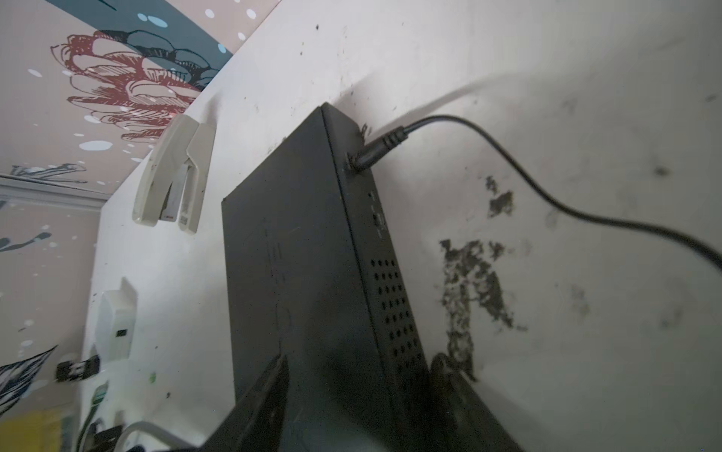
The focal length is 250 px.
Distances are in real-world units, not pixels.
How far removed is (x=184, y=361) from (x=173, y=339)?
34 mm

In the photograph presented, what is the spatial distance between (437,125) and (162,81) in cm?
38.8

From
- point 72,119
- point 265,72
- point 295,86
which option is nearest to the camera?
point 295,86

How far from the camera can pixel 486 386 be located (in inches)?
3.43

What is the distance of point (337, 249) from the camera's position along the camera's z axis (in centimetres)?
10.1

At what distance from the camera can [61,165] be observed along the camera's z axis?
50.7 centimetres

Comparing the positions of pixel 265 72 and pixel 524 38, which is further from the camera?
pixel 265 72

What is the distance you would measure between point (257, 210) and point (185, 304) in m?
0.177

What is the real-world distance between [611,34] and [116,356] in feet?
1.711

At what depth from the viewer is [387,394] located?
0.270 feet

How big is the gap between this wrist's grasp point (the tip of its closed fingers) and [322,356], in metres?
0.015

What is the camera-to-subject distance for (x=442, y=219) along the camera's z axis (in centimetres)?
10.3

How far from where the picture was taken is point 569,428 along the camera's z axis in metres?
0.073

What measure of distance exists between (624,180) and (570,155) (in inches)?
0.58

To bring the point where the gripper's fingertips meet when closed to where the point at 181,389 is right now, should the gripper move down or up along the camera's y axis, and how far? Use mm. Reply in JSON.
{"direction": "down", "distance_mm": 92}

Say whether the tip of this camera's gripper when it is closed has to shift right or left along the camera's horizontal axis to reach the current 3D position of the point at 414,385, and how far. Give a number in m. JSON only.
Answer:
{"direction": "right", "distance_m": 0.020}

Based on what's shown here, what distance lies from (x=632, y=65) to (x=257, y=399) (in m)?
0.141

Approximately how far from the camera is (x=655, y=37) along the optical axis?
72 mm

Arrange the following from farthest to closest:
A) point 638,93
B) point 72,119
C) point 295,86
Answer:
1. point 72,119
2. point 295,86
3. point 638,93

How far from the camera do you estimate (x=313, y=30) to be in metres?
0.172

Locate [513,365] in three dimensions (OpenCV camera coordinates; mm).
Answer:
(50, 44, 83)

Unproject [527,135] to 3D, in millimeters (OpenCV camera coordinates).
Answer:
(58, -28, 88)

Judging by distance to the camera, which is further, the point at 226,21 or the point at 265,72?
the point at 226,21

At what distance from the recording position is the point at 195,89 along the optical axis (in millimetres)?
341

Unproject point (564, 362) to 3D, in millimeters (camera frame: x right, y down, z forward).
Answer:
(61, 39, 76)

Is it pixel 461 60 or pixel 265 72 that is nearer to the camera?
pixel 461 60

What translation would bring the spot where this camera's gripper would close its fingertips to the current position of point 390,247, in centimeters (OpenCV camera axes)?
(1.5, -4.0, 1.9)
